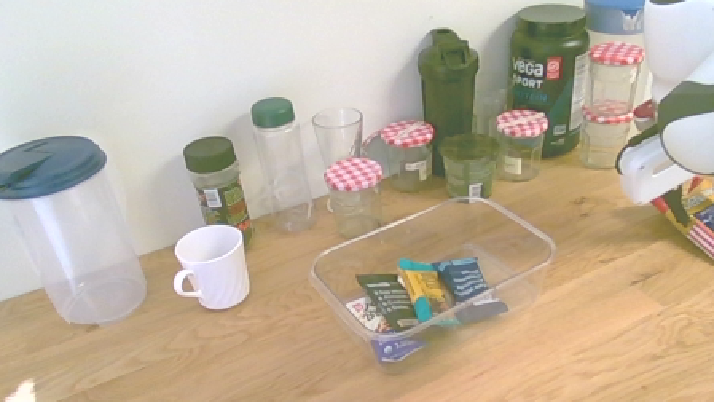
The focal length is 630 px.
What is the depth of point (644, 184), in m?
0.747
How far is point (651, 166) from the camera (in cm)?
73.0
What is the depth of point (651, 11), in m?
0.613
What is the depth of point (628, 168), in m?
0.734
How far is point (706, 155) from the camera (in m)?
0.557
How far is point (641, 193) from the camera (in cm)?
75.6
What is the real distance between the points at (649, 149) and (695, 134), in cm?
17.4
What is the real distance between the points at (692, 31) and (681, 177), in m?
0.209
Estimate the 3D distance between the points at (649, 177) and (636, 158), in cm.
3.5
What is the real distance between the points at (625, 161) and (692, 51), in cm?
15.1
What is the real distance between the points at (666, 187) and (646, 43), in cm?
19.0
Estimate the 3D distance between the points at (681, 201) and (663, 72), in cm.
21.2
